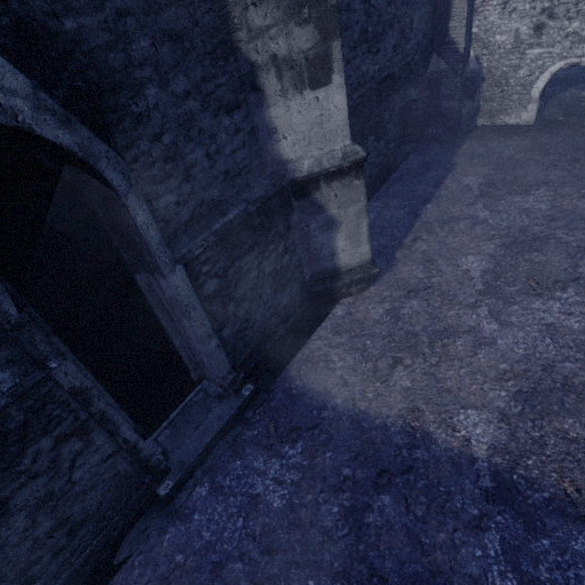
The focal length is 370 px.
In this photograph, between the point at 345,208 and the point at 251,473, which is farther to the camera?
the point at 345,208

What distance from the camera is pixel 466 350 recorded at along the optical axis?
5343mm

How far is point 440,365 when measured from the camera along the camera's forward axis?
5.23 m

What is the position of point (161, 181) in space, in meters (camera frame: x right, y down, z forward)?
(-1.46, -1.21, 4.08)

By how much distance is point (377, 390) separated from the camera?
5.11m

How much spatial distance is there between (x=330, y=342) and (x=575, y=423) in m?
3.20

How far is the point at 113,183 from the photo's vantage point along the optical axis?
340 centimetres

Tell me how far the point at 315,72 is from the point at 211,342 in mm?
3729

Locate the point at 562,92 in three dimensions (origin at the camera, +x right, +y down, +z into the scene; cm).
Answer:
(817, -602, 1217)

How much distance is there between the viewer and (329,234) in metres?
6.15

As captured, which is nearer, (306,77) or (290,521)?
(290,521)

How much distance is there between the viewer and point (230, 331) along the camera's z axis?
5.10m

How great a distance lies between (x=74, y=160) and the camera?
331 cm

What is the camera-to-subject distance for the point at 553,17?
9.46 meters

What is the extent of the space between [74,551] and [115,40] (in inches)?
205

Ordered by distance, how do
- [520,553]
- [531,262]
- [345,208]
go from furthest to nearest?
[531,262], [345,208], [520,553]

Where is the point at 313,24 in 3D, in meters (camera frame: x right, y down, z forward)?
(0.22, -3.16, 4.63)

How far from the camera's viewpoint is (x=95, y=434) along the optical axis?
3709 millimetres

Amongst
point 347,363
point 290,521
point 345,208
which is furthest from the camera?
point 345,208

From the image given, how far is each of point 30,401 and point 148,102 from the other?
10.2 feet

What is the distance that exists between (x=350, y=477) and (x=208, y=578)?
74.7 inches

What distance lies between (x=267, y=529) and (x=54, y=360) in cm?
291

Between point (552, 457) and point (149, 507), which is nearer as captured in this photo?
point (552, 457)
